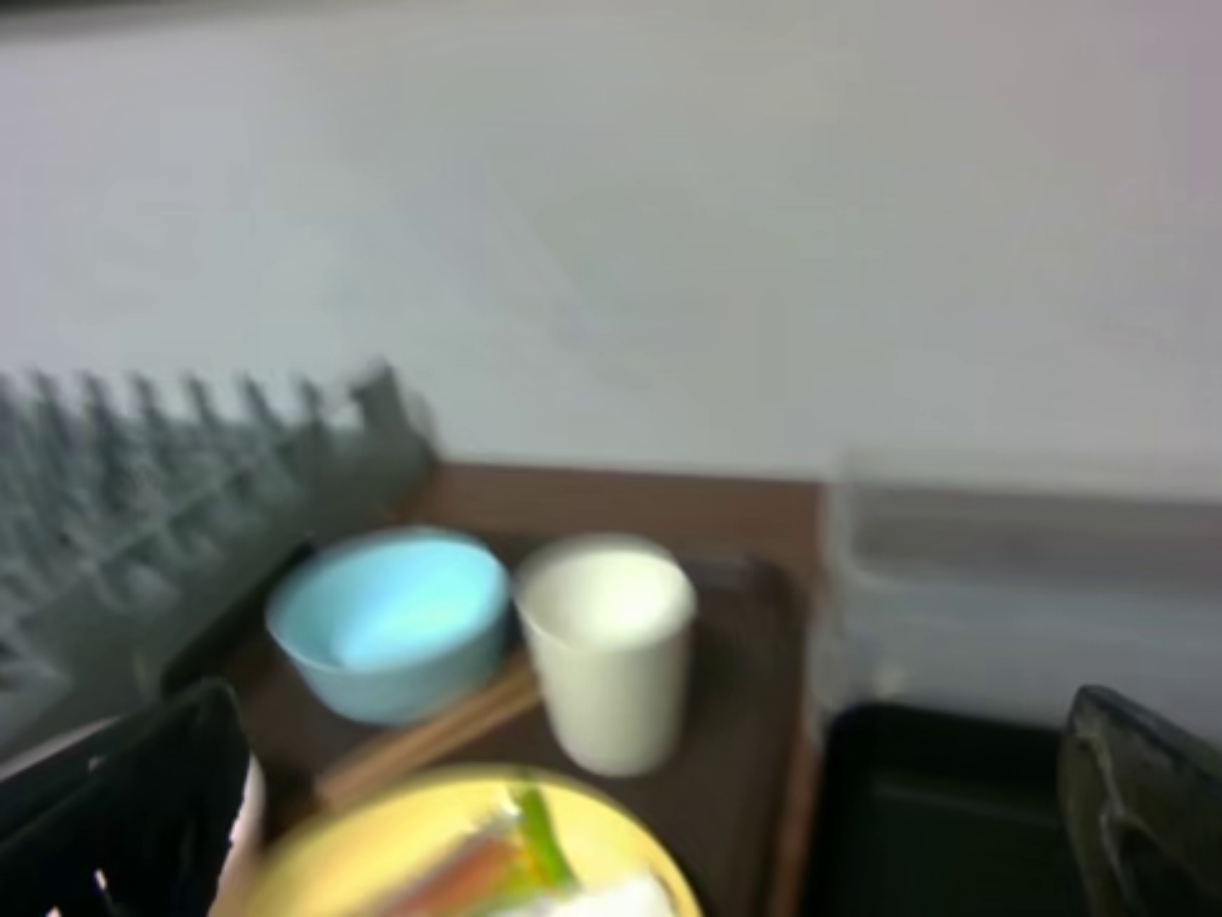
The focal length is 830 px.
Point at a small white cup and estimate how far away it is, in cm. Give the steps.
Position in the image: (602, 589)
Endpoints: (604, 536), (604, 775)
Size in pixels = 775 - 536 = 239 px
Actual size ≈ 11.0 cm
Depth = focal length × actual size / size in pixels = 830 × 11.0 / 239 = 38.2 cm
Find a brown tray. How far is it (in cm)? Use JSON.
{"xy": [709, 801], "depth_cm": 36.4}
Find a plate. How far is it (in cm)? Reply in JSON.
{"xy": [357, 854], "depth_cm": 34.1}
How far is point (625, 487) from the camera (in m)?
0.646
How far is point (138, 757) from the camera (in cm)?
7.7
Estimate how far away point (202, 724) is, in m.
0.088
